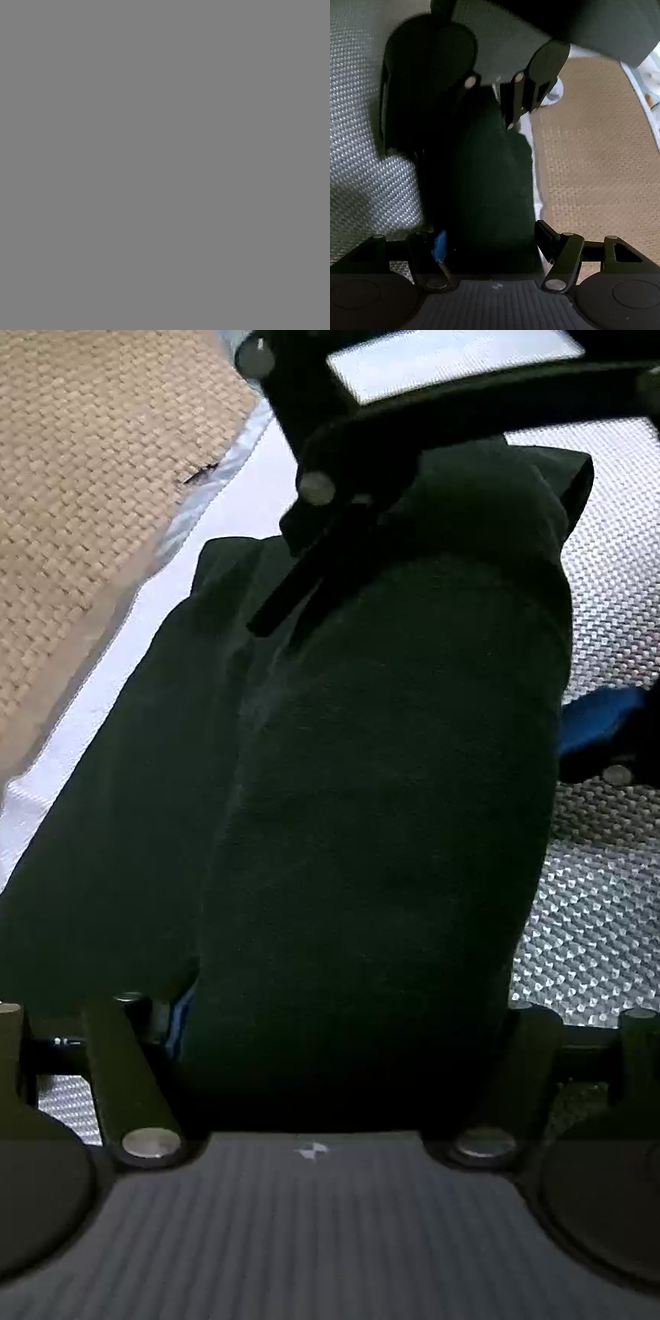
How far away does the tan woven mat at pixel (598, 162) sit from the point where this was shot? No need to be exact.
Answer: 580 mm
From this vantage point, how far off is the spot at pixel (558, 210)? No need to be exact.
Answer: 565 mm
which one is more distant the spot at pixel (614, 172) or the spot at pixel (584, 70)
Answer: the spot at pixel (584, 70)
the spot at pixel (377, 255) further than 120 mm from cam
Return a boolean.
Answer: false
distance camera the spot at pixel (634, 94)
No need to be exact.
Answer: 617 mm
Next: the spot at pixel (620, 120) or the spot at pixel (397, 260), which is closer to the camera?
Answer: the spot at pixel (397, 260)
